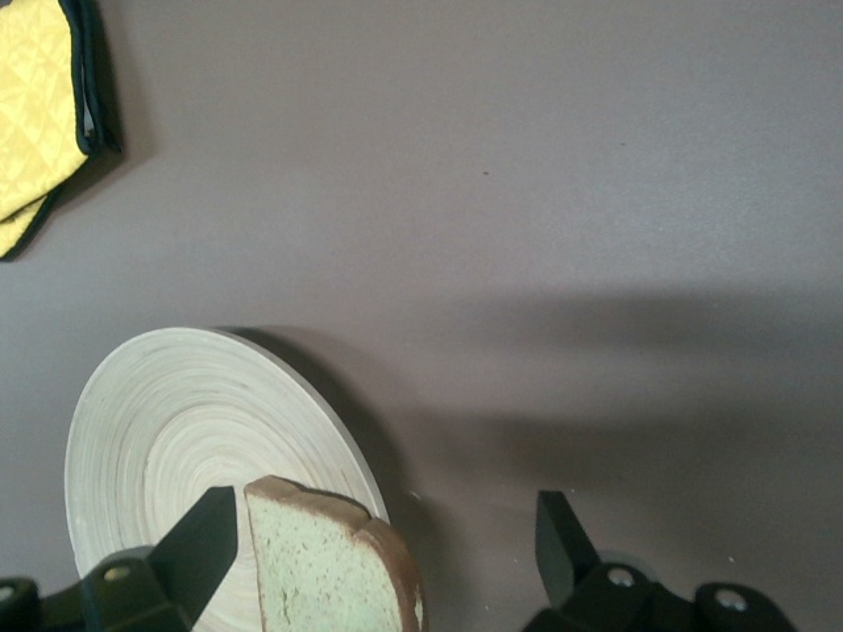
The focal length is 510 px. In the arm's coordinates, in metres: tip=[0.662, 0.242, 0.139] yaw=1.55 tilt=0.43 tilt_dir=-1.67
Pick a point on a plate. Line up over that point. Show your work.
Plate: at (173, 421)
Where the gripper would land: (508, 400)
Error right in the picture: about -0.255 m
Error up in the picture: about -0.035 m
Picture right, in the arm's axes = (cos(yaw), sin(yaw)) = (cos(1.55), sin(1.55)) = (0.021, 1.000)
Picture up, in the arm's axes = (-sin(yaw), cos(yaw)) = (-1.000, 0.021)
Move = error right * picture right + error up * picture up = -0.255 * (0.021, 1.000) + (-0.035) * (-1.000, 0.021) = (0.030, -0.256) m
Target = tip + move = (0.662, 0.242) + (0.030, -0.256) = (0.692, -0.014) m
Length of the move = sqrt(0.030^2 + (-0.256)^2) = 0.258 m
Lined up before moving (within 0.02 m)? 0.258 >= 0.02, so no
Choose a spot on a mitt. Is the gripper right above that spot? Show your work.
Mitt: at (40, 107)
Where the gripper would land: (508, 400)
Error right in the picture: about -0.371 m
Error up in the picture: about 0.211 m
Picture right, in the arm's axes = (cos(yaw), sin(yaw)) = (cos(1.55), sin(1.55)) = (0.021, 1.000)
Picture up, in the arm's axes = (-sin(yaw), cos(yaw)) = (-1.000, 0.021)
Move = error right * picture right + error up * picture up = -0.371 * (0.021, 1.000) + 0.211 * (-1.000, 0.021) = (-0.219, -0.367) m
Target = tip + move = (0.662, 0.242) + (-0.219, -0.367) = (0.443, -0.125) m
Length of the move = sqrt((-0.219)^2 + (-0.367)^2) = 0.427 m
Lined up (within 0.02 m)? 0.427 >= 0.02, so no
